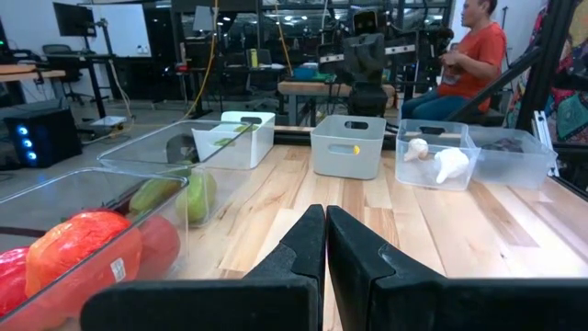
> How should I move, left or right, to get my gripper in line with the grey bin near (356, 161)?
right
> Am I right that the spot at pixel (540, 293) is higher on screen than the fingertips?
no
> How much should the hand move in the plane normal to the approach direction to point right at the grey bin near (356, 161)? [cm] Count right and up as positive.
[9.5, -11.6]
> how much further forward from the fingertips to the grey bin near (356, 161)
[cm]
41.4
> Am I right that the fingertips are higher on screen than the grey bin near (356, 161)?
no
